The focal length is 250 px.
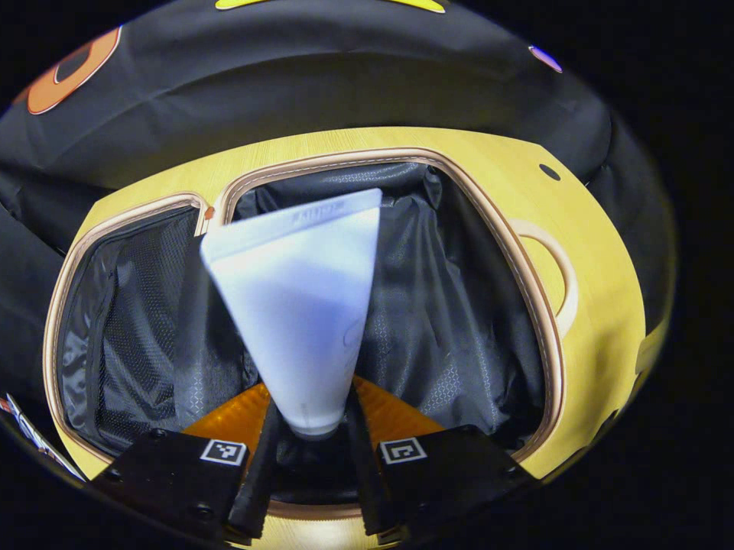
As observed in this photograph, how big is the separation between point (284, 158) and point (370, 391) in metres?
0.331

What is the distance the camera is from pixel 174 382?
0.096 meters

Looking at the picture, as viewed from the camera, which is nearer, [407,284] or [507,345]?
[507,345]

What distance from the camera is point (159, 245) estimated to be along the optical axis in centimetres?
15.9

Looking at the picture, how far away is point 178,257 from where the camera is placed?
15.5 centimetres

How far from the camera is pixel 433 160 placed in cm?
20.2

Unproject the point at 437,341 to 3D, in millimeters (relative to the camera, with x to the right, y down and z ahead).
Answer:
(56, 56, 175)

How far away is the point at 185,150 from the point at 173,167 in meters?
0.054

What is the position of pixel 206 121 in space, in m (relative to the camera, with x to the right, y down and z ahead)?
(-0.218, -0.264, 0.229)

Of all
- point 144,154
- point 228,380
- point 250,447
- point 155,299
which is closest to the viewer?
point 250,447

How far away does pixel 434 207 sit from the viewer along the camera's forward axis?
0.751 feet

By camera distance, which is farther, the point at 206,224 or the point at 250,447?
the point at 206,224

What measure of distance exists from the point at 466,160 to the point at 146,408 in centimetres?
48.9

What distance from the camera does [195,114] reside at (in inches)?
8.16

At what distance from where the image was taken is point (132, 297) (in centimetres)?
13.6

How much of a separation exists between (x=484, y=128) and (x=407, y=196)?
0.346 metres

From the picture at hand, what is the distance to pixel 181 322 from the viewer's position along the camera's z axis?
4.56 inches
